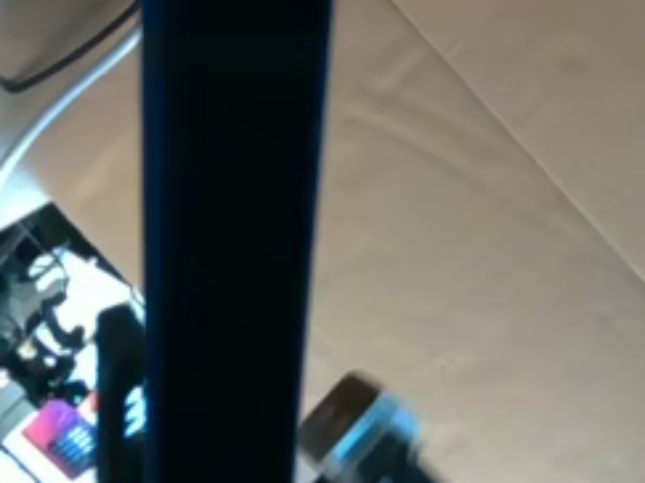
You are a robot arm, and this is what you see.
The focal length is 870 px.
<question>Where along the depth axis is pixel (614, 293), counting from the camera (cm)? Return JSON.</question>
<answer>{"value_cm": 89.9}</answer>
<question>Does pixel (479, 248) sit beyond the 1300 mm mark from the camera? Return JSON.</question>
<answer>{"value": false}</answer>
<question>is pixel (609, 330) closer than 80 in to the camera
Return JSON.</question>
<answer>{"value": true}</answer>
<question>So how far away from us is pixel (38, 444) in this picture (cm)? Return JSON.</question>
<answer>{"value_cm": 304.4}</answer>
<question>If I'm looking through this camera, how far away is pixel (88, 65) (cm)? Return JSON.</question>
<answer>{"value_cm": 50.6}</answer>
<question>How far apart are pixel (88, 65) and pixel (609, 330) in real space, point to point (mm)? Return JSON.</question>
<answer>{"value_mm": 617}</answer>
